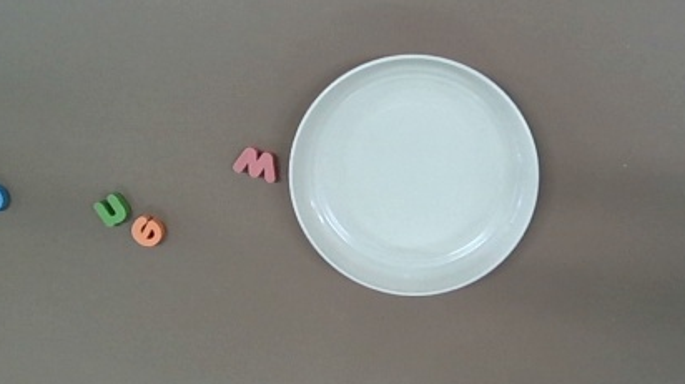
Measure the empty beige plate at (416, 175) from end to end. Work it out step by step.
Real size ≈ 20.0 cm
Edge pixels: (288, 176), (539, 176)
Size in the image = 539 - 288 = 251 px
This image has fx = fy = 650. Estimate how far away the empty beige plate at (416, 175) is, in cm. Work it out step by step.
Distance = focal length × real size / size in the image = 650 × 20.0 / 251 = 51.8 cm
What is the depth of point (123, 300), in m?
0.577
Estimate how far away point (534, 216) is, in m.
0.543
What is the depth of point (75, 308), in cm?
58.1
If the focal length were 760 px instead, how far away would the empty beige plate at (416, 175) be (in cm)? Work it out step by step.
Distance = focal length × real size / size in the image = 760 × 20.0 / 251 = 60.6 cm
